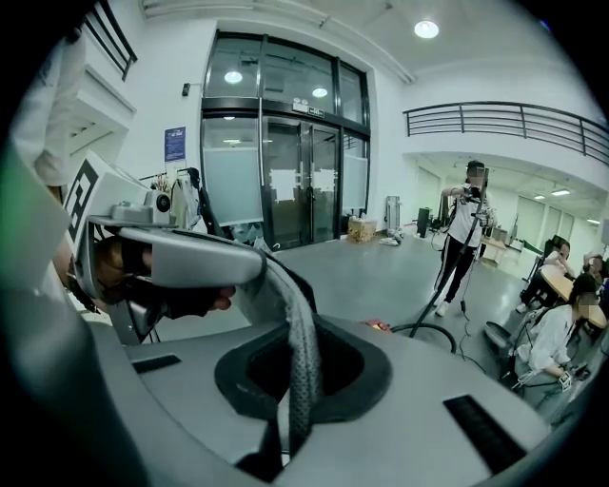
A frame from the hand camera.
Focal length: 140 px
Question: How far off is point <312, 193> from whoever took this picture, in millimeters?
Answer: Roughly 2804 millimeters

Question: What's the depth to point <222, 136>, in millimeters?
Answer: Roughly 1765 millimeters

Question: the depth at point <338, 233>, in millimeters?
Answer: Roughly 3404 millimeters

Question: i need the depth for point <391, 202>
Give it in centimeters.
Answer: Roughly 352.2 centimeters

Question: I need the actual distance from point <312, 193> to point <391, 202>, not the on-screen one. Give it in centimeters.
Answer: Roughly 230.9 centimeters

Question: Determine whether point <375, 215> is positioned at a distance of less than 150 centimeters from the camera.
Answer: No

